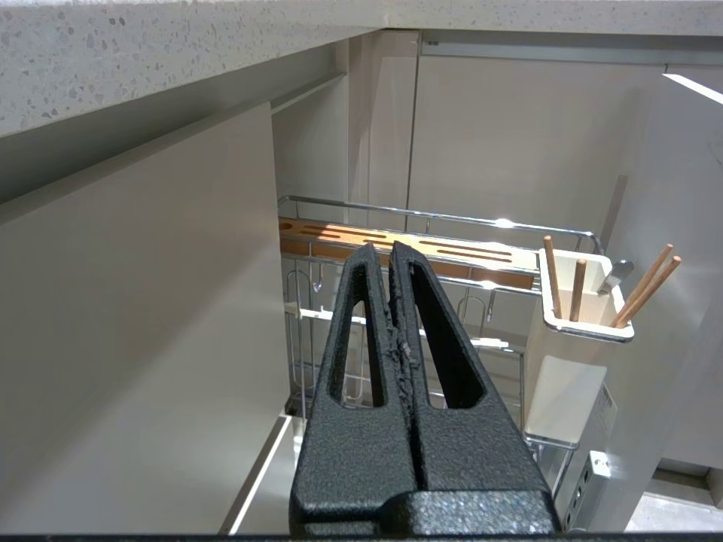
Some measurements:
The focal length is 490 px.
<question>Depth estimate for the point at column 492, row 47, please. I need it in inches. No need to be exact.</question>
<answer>Depth: 26 inches.</answer>
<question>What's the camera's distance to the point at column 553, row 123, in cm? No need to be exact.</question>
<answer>Looks like 70 centimetres.</answer>
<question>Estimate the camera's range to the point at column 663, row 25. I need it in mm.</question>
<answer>Maybe 593 millimetres.</answer>
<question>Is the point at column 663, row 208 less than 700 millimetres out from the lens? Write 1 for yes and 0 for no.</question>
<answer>1</answer>
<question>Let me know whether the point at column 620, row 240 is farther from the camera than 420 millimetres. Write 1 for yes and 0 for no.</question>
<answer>1</answer>
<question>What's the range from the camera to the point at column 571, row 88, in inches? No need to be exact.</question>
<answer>26 inches from the camera.</answer>
